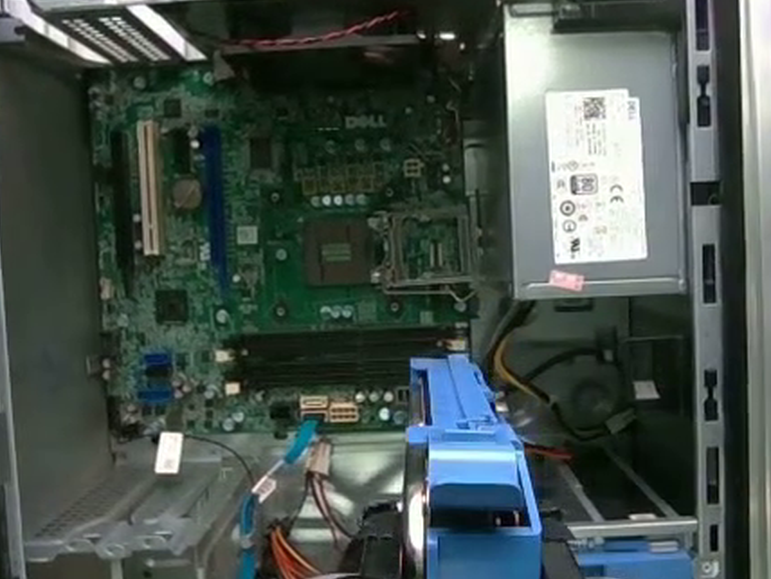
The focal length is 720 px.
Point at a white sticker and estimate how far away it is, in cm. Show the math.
Position in the image: (591, 125)
Endpoints: (591, 92), (601, 259)
Size in the image = sqrt((601 - 591)**2 + (259 - 92)**2) = 167 px
Physical size ~ 7.6 cm
Depth = focal length * physical size / size in the image = 720 * 7.6 / 167 = 32.8 cm
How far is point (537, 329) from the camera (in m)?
0.477
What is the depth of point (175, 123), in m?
0.461
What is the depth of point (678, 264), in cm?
32.5
